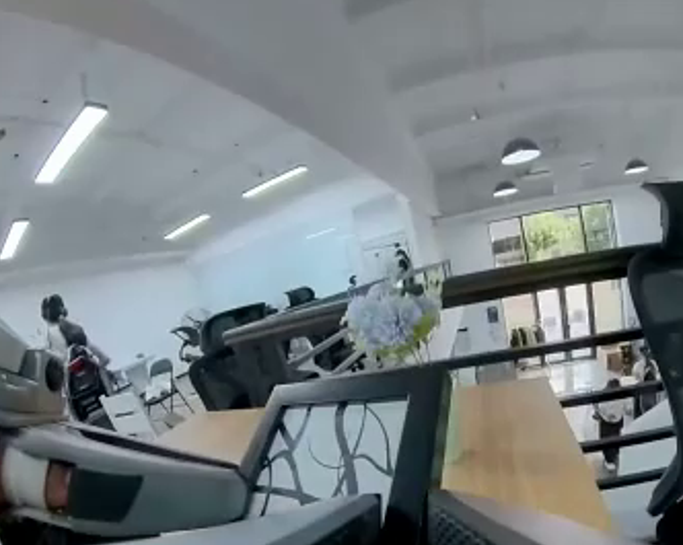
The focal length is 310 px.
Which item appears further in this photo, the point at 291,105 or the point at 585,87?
the point at 585,87

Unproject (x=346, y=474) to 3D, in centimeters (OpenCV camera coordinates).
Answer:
(-0.1, 8.2, 11.2)

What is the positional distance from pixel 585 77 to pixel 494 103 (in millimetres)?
1484

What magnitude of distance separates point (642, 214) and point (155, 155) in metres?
9.439

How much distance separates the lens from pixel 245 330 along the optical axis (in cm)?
109.7

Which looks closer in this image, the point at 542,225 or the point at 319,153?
the point at 319,153

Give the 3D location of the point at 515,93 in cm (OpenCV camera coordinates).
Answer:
(254.1, -296.6, 428.3)

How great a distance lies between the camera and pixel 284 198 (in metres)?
6.401

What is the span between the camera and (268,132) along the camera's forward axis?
4993mm

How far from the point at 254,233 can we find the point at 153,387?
3.786m

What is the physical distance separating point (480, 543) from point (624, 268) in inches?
33.69

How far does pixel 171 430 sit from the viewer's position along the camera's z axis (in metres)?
0.991

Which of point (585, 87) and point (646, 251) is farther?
point (585, 87)

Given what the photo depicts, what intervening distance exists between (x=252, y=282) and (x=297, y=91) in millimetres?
5229

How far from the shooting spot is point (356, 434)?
0.122 m

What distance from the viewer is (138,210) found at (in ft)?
19.905

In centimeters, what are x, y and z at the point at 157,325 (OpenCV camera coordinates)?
(-410.0, 101.3, 661.1)

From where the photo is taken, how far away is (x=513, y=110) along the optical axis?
4717mm

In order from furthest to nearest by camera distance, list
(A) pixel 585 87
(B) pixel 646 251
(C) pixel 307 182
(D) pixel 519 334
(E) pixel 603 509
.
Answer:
(D) pixel 519 334 > (C) pixel 307 182 > (A) pixel 585 87 > (B) pixel 646 251 > (E) pixel 603 509

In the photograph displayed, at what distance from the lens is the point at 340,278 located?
603.8 centimetres

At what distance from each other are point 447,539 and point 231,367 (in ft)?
4.305

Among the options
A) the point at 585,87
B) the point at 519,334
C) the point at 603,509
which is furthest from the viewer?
the point at 519,334

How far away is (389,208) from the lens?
5767mm
